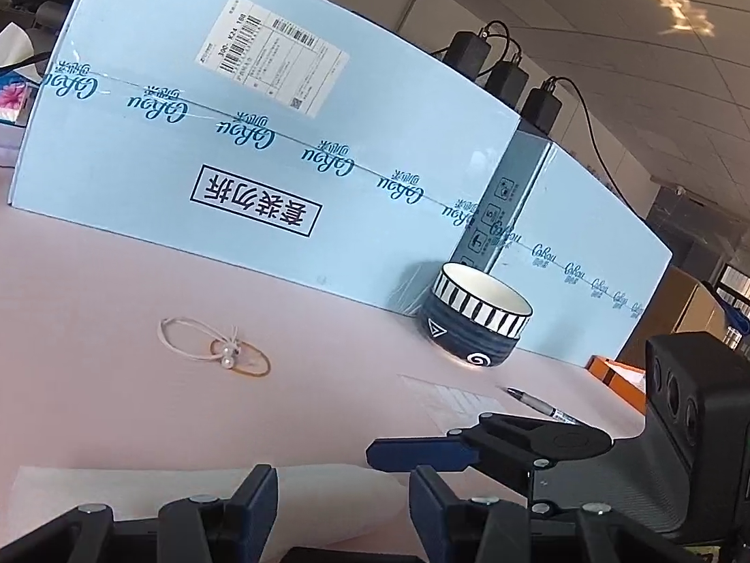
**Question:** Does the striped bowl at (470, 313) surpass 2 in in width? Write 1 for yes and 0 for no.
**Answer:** 1

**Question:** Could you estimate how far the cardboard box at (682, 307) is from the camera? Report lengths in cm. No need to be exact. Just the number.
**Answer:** 100

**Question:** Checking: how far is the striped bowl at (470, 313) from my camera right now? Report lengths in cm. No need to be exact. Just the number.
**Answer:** 51

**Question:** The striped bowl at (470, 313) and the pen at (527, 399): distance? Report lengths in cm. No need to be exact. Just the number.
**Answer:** 11

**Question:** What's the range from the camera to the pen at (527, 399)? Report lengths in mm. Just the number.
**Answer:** 518

